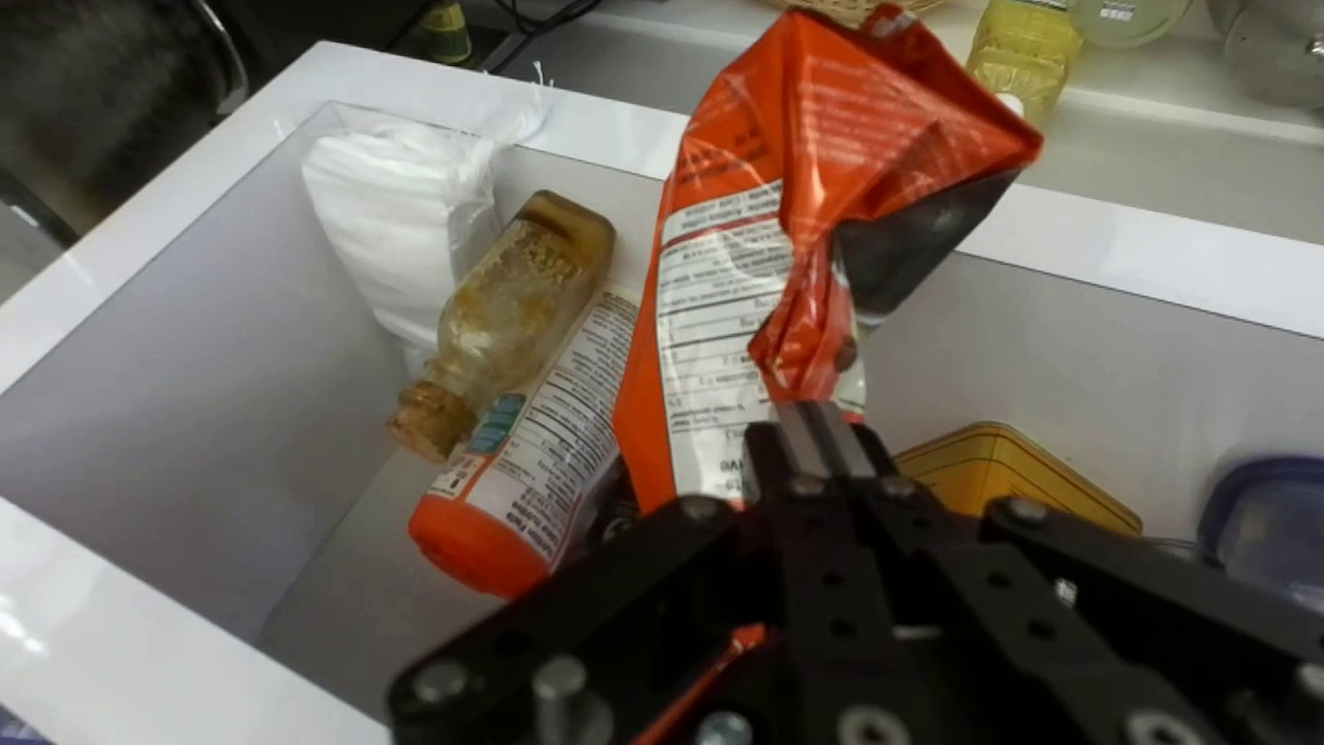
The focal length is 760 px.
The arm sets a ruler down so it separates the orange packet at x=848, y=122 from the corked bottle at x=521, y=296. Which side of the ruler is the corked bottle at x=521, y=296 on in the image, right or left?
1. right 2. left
2
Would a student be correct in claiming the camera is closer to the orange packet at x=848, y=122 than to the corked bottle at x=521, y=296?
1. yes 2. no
1
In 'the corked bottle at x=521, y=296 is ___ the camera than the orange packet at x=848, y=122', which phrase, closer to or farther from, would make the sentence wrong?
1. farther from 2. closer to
2
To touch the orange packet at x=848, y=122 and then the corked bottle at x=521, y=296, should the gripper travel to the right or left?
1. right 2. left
2
